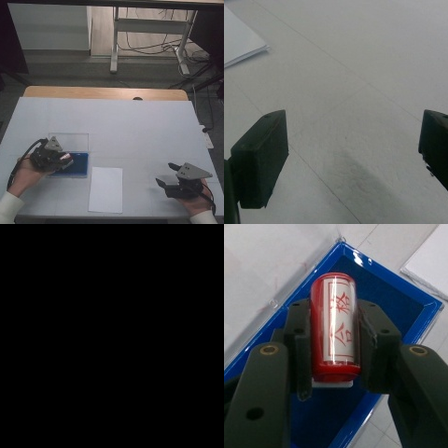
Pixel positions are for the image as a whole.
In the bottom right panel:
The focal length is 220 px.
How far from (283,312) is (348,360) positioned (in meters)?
0.06

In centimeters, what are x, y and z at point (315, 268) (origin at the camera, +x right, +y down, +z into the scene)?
(-1.4, -4.5, 14.8)

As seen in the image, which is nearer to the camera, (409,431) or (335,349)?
(409,431)

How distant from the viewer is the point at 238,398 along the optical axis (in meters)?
0.06

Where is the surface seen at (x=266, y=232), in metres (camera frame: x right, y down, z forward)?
(-0.057, -0.084, 0.174)

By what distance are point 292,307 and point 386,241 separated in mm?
112

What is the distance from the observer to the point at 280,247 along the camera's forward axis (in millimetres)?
171

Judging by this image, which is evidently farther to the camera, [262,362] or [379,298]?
[379,298]

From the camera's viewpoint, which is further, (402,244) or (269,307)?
(402,244)

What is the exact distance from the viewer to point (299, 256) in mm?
168

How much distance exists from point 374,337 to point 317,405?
0.06 meters

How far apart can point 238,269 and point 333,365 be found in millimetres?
120

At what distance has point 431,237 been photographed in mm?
177

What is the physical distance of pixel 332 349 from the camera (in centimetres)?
9.4

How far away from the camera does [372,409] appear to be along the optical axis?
0.13 meters

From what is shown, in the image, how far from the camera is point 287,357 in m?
0.07

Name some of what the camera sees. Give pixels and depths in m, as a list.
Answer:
- red cylindrical stamp (335, 326): 0.098 m
- blue-lined case (384, 294): 0.149 m

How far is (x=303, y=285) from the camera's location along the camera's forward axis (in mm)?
144
